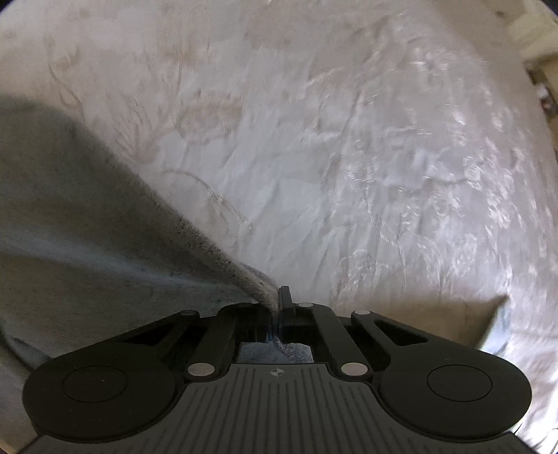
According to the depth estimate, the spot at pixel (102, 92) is 0.17 metres from the camera.
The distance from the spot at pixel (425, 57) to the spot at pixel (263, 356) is 0.48 metres.
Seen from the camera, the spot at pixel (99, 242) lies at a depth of 0.16 metres.
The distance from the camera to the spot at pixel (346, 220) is 0.22 metres.
